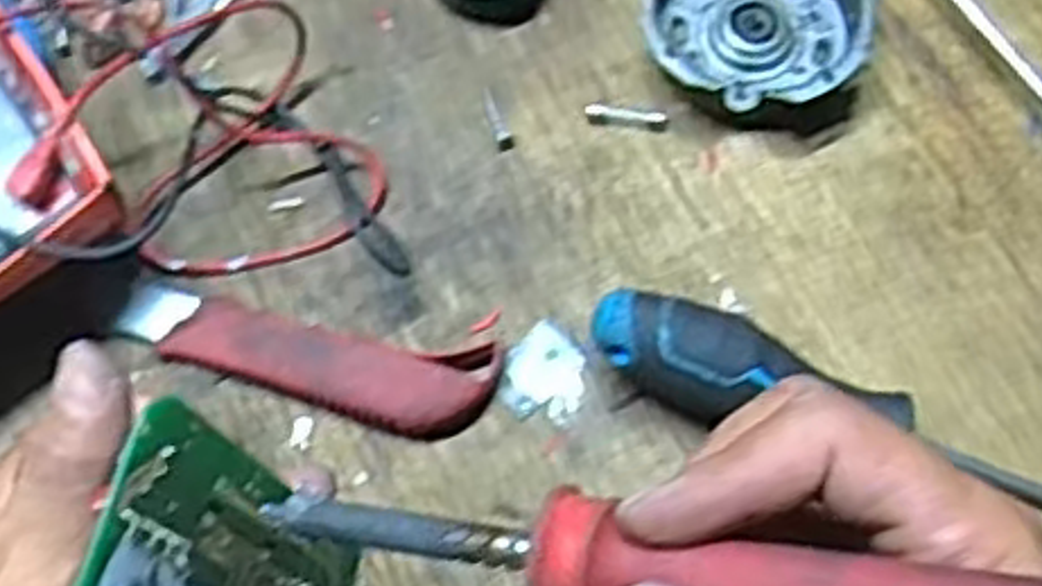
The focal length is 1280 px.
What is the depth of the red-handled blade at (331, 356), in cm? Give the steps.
Edge pixels: (115, 324), (491, 405)
Real span ≈ 13.8 cm
Span in pixels = √((491 - 115)² + (405 - 324)²) = 385 px
Distance from the camera = focal length × real span / span in pixels = 1280 × 13.8 / 385 = 45.9 cm
